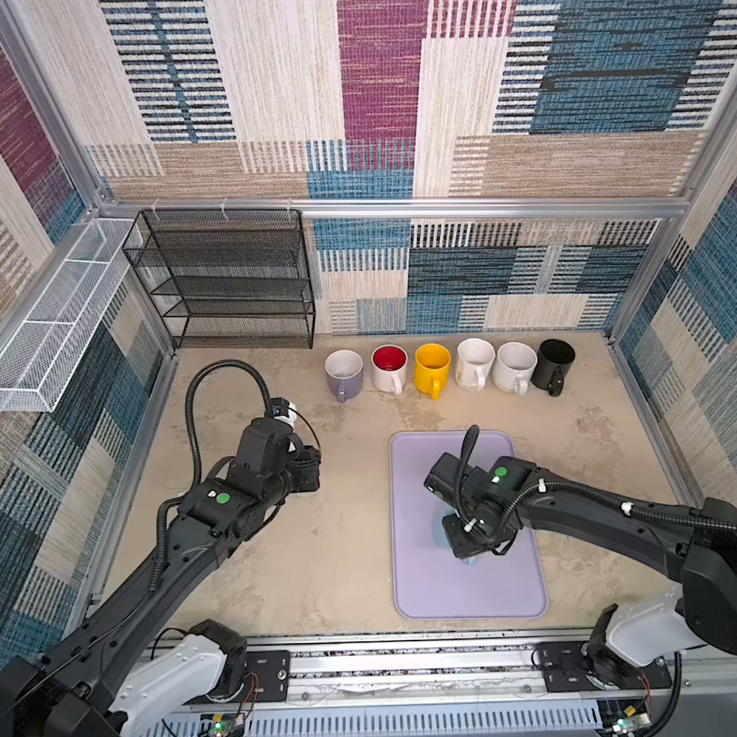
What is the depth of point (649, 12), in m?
0.73
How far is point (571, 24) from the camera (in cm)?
73.7
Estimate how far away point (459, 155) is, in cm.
90.2
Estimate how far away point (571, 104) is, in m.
0.83
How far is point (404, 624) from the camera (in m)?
0.80
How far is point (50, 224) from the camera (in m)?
0.84
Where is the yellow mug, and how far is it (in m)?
(433, 359), 1.092 m
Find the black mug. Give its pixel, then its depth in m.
(555, 355), 1.070 m
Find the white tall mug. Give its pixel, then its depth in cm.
(476, 354), 107.8 cm
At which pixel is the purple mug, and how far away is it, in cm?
(344, 366), 109.7 cm
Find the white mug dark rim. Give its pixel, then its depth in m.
(389, 361), 1.109 m
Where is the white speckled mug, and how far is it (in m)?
(516, 361), 1.111 m
